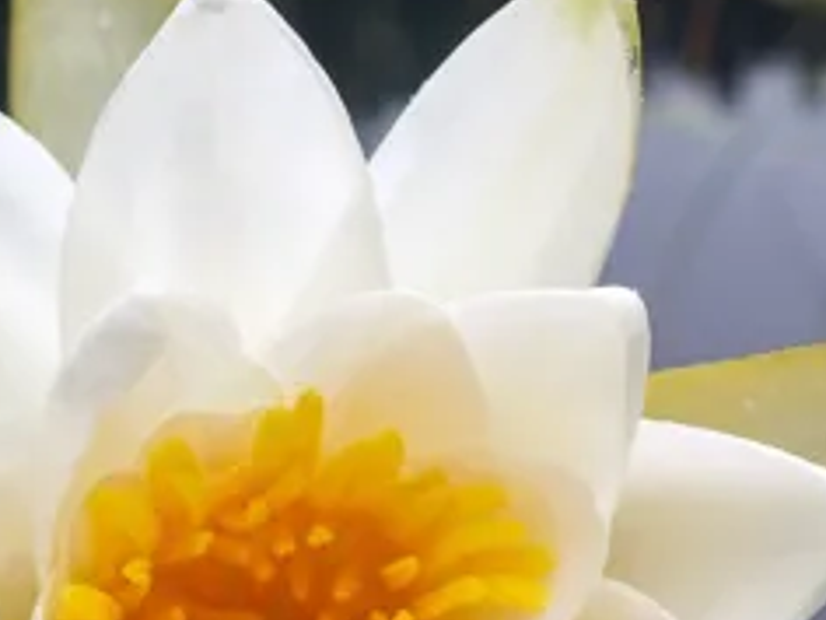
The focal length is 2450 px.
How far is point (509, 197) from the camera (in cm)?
24.2
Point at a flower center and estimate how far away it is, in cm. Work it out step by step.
Pixel: (292, 618)
Opposite edges: (54, 618), (540, 607)
Apparent span = sqrt((540 - 54)^2 + (618 - 607)^2) = 486 px
Actual span ≈ 4.7 cm
Distance from the camera = focal length * actual span / apparent span = 2450 * 4.7 / 486 = 23.7 cm
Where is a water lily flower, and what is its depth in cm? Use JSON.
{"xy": [334, 562], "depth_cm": 24.2}
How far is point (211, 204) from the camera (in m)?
0.239
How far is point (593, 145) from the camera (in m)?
0.238
